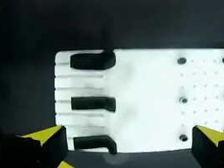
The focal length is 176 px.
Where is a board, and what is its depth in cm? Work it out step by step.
Location: (147, 82)
Opposite edges: (145, 49), (145, 151)
Size in the image = 151 - 49 = 102 px
Real size ≈ 15.7 cm
Distance = focal length * real size / size in the image = 176 * 15.7 / 102 = 27.1 cm
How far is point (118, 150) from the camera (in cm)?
24.7
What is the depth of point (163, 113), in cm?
25.4
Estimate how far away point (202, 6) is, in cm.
28.2
